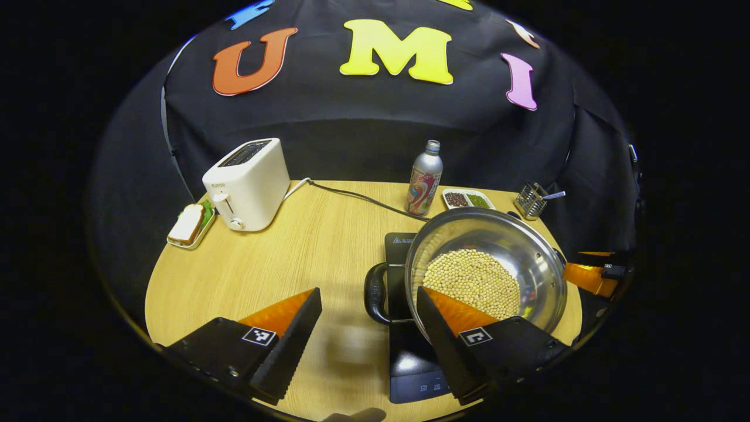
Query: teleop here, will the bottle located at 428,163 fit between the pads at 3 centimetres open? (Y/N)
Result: N
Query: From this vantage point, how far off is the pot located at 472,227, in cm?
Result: 27.1 centimetres
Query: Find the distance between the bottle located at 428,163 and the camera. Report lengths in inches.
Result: 12.9 inches
